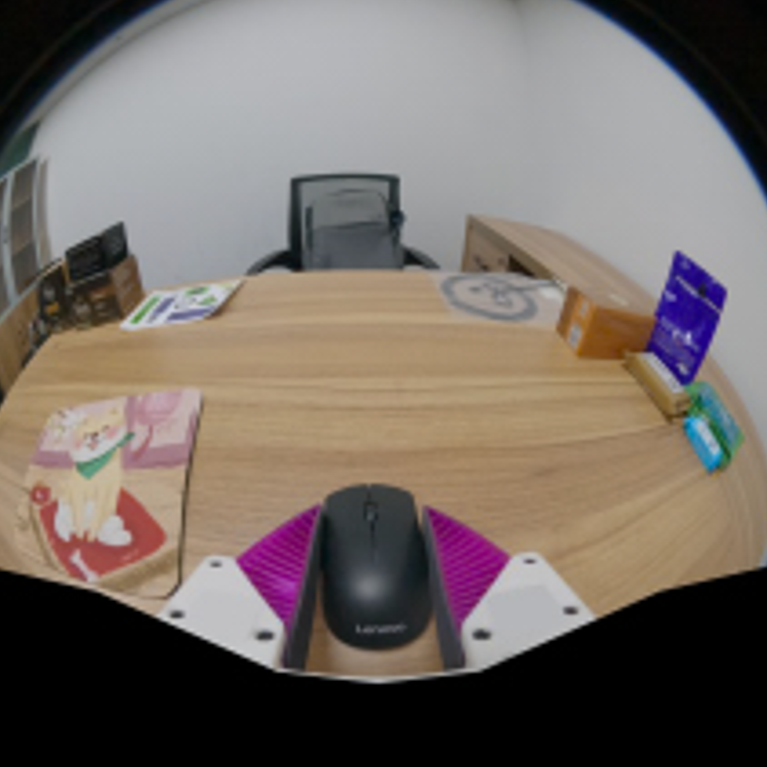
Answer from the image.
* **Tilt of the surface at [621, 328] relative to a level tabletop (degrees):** 84
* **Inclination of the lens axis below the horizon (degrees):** 41
